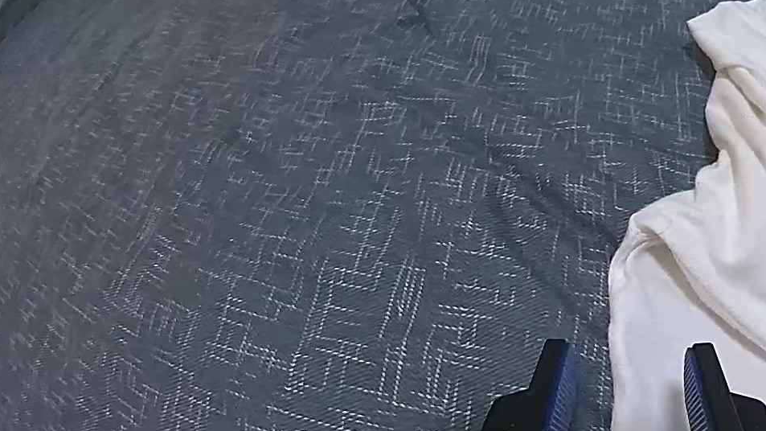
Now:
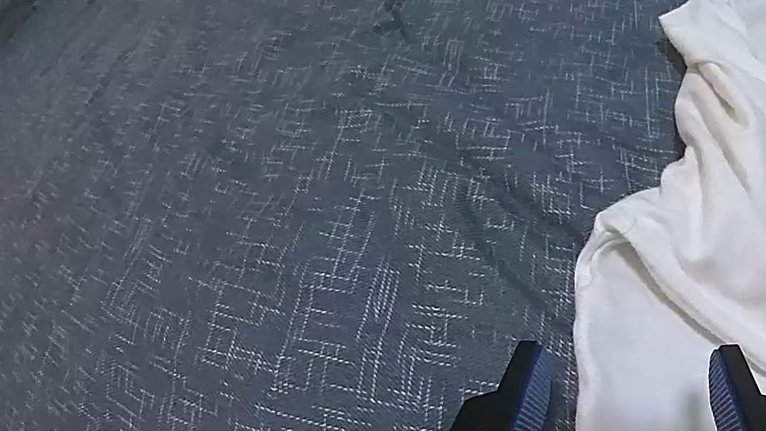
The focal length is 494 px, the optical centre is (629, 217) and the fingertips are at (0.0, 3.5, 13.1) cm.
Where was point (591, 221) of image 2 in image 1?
[625, 222]
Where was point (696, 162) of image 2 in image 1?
[730, 166]
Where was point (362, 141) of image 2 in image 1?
[386, 135]
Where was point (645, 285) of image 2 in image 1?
[680, 289]
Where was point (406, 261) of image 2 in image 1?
[432, 259]
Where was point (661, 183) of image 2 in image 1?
[696, 186]
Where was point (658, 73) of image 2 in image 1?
[688, 77]
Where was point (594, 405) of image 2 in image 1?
[630, 412]
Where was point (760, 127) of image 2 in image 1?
out of view
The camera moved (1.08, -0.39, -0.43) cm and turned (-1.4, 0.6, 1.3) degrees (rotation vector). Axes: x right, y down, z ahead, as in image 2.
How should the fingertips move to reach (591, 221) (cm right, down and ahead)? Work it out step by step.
Same point in image 1: (625, 222)
Lens distortion: small
Corrected for the turn = (625, 222) rotated by (1.4, -0.6, -1.3) degrees = (620, 210)
Shift in x = 620 - 591 = 29 px
Pixels from centre = 620 - 629 = -9 px
Depth = (focal length × move right - pixels from centre × move ahead) / shift = (494 × 1.08 - (-9) × (-0.43)) / 29 = (533.52 - 3.87) / 29 = 529.65 / 29 = 18.3 cm
Right of the camera = (x - centre x) × depth / focal length = (591 - 629) × 18.3 / 494 = -1.4 cm
Down from the camera = (y - centre y) × depth / focal length = (221 - 217) × 18.3 / 494 = 0.1 cm
Offset = (right, down, depth) - fingertips = (-1.4, 0.1, 18.3) - (0.0, 3.5, 13.1) = (-1.4, -3.4, 5.2) cm
Between the fingers? no
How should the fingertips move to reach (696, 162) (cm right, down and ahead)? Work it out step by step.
Same point in image 1: (730, 166)
Lens distortion: small
Corrected for the turn = (730, 166) rotated by (1.4, -0.6, -1.3) degrees = (724, 152)
Shift in x = 724 - 696 = 28 px
Pixels from centre = 724 - 629 = 95 px
Depth = (focal length × move right - pixels from centre × move ahead) / shift = (494 × 1.08 - 95 × (-0.43)) / 28 = (533.52 - (-40.85)) / 28 = 574.37 / 28 = 20.5 cm
Right of the camera = (x - centre x) × depth / focal length = (696 - 629) × 20.5 / 494 = 2.8 cm
Down from the camera = (y - centre y) × depth / focal length = (162 - 217) × 20.5 / 494 = -2.3 cm
Offset = (right, down, depth) - fingertips = (2.8, -2.3, 20.5) - (0.0, 3.5, 13.1) = (2.8, -5.8, 7.4) cm
Between the fingers? no
